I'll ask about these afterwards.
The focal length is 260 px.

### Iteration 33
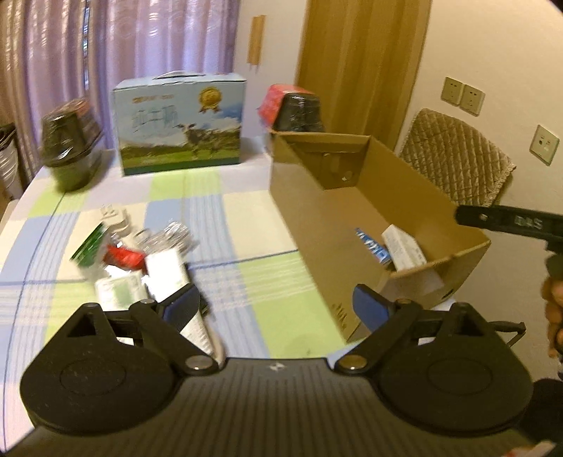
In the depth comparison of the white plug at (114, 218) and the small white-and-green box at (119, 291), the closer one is the small white-and-green box.

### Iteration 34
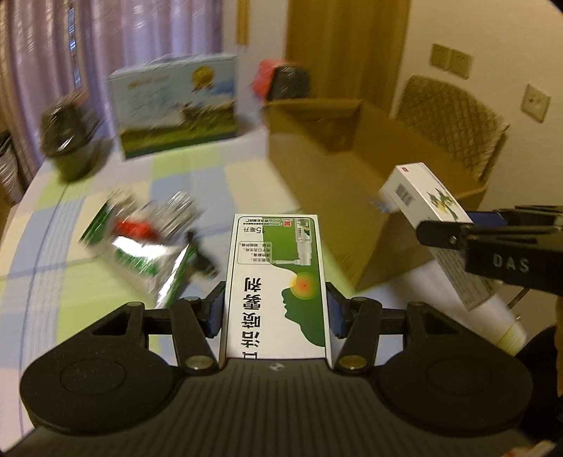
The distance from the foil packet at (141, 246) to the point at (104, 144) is 47.0 centimetres.
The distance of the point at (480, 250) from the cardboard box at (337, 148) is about 49.9 centimetres.

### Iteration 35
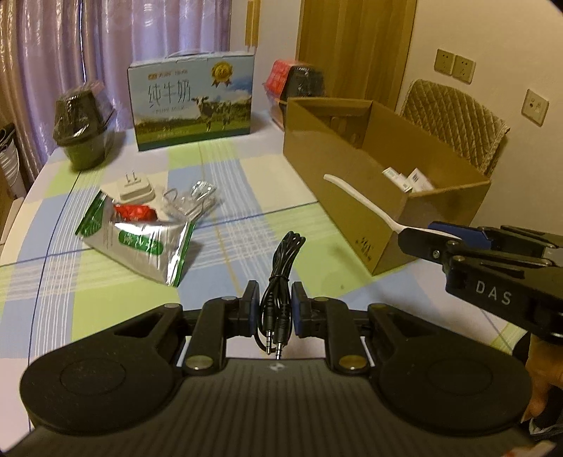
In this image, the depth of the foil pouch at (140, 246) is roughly 29.2 centimetres.
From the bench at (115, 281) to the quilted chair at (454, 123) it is 98.0 centimetres.
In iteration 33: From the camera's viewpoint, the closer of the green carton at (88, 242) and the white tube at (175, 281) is the white tube.
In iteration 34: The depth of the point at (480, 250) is 10.6 centimetres.
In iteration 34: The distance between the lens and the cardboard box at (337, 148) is 56.9 centimetres.
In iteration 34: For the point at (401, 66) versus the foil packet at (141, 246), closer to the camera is the foil packet at (141, 246).
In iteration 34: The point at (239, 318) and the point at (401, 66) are 109.2 centimetres apart.
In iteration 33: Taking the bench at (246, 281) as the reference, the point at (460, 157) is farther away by 30.9 centimetres.
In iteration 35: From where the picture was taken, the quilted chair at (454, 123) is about 68.3 centimetres away.
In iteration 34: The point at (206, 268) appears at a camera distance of 32.6 centimetres.
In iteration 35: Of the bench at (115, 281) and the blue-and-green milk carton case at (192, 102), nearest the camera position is the bench.
